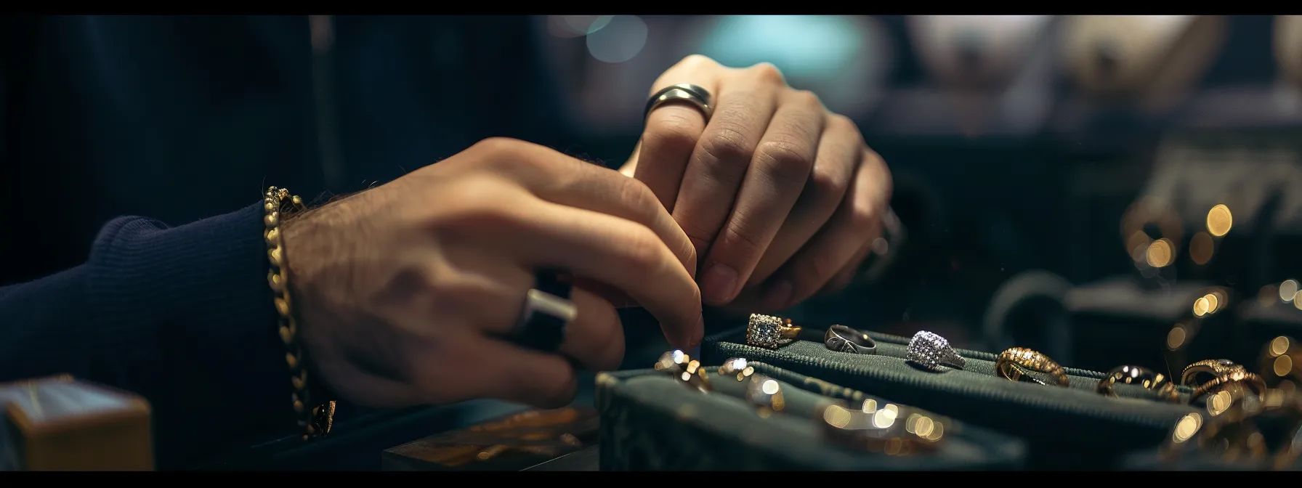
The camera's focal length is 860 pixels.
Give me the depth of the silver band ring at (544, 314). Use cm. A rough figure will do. 27 cm.
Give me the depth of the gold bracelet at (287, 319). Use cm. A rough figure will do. 26 cm.
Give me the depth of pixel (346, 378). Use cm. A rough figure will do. 27 cm.
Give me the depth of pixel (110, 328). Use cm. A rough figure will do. 26 cm.
